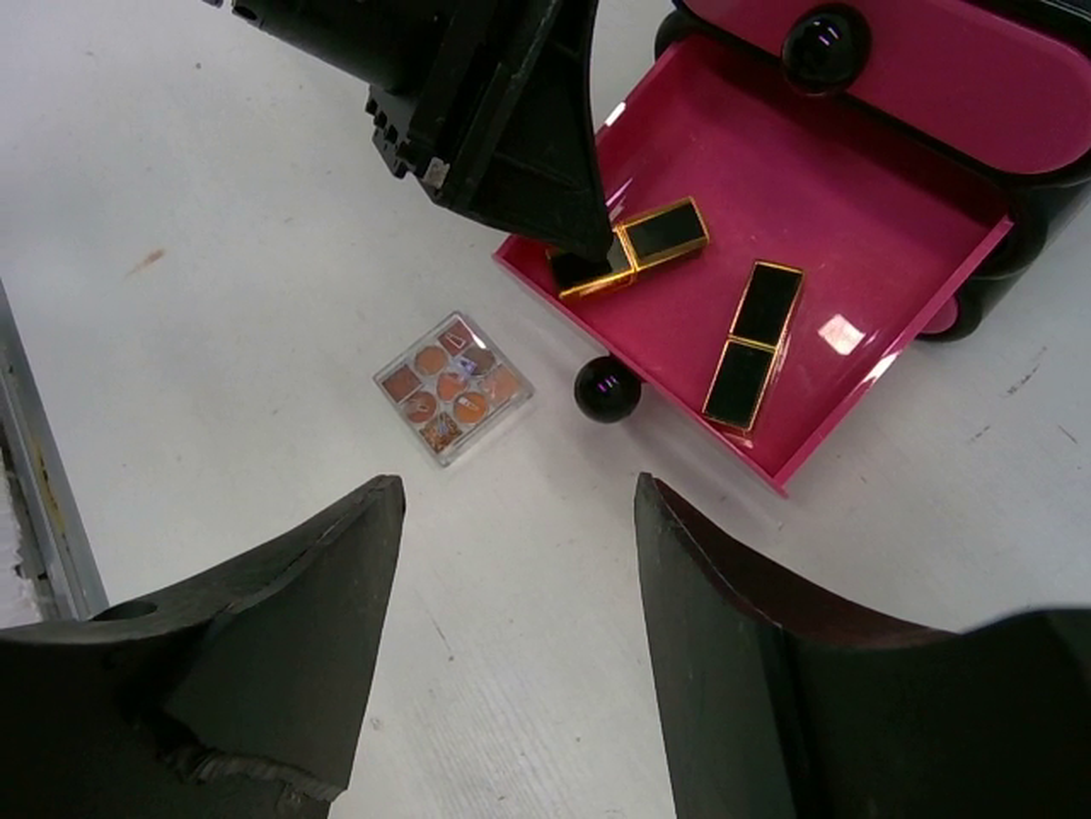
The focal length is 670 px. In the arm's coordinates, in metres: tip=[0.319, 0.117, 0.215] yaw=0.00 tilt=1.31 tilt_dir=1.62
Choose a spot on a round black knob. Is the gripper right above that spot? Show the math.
Round black knob: pixel (607, 388)
Spot straight below the gripper: (595, 615)
Error right in the image ≈ 0.013 m
Error up in the image ≈ 0.087 m
Image right, in the arm's axes = (cos(yaw), sin(yaw)) = (cos(0.00), sin(0.00)) = (1.000, 0.000)
Image up, in the arm's axes = (-sin(yaw), cos(yaw)) = (0.000, 1.000)
Move = error right × image right + error up × image up = 0.013 × (1.000, 0.000) + 0.087 × (0.000, 1.000) = (0.013, 0.087) m
Target = tip + move = (0.319, 0.117) + (0.013, 0.087) = (0.332, 0.204) m
Distance to move = √(0.013² + 0.087²) = 0.088 m
Lined up (within 0.02 m)? 0.088 ≥ 0.02, so no
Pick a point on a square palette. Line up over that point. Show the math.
Square palette: pixel (452, 384)
Spot straight below the gripper: (595, 615)
Error right in the image ≈ -0.079 m
Error up in the image ≈ 0.129 m
Image right, in the arm's axes = (cos(yaw), sin(yaw)) = (cos(0.00), sin(0.00)) = (1.000, 0.000)
Image up, in the arm's axes = (-sin(yaw), cos(yaw)) = (0.000, 1.000)
Move = error right × image right + error up × image up = -0.079 × (1.000, 0.000) + 0.129 × (0.000, 1.000) = (-0.079, 0.129) m
Target = tip + move = (0.319, 0.117) + (-0.079, 0.129) = (0.240, 0.246) m
Distance to move = √((-0.079)² + 0.129²) = 0.151 m
Lined up before the move (within 0.02 m)? 0.151 ≥ 0.02, so no
